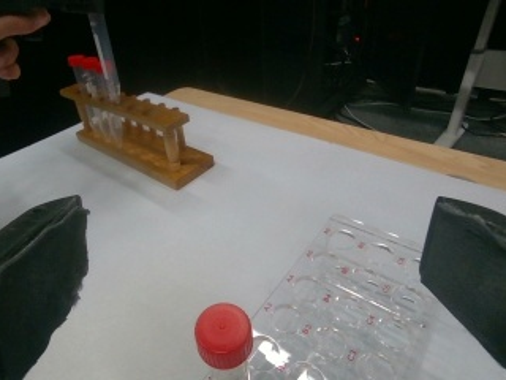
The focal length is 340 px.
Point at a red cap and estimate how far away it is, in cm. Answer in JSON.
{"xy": [223, 334], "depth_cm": 12.1}
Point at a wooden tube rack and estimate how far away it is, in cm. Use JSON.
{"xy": [152, 149], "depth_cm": 47.5}
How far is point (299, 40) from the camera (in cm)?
145.3
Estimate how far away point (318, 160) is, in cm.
43.0
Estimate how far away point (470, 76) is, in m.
1.37
